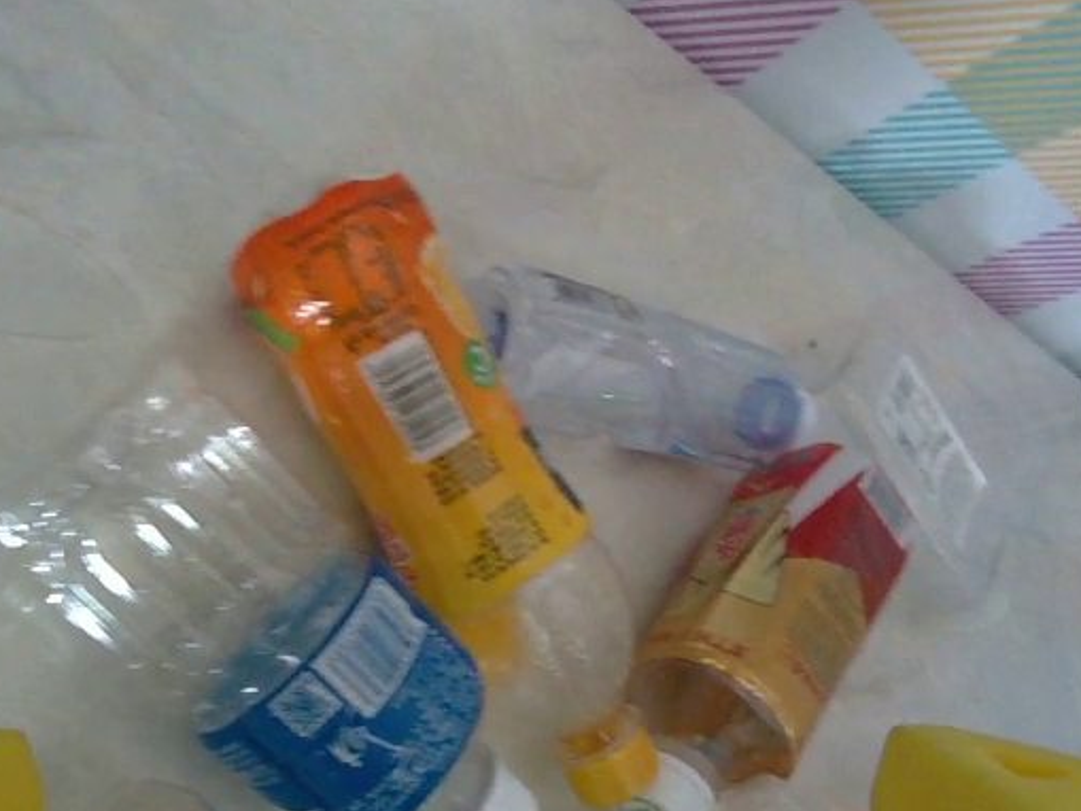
how long is the white label at 406,378 actually, not in the image
~3.4 cm

3 cm wide hole, the white label at 406,378 pass or not
Answer yes or no.
Yes

How far into the scene is the white label at 406,378, counting from the camera?
~23.2 cm

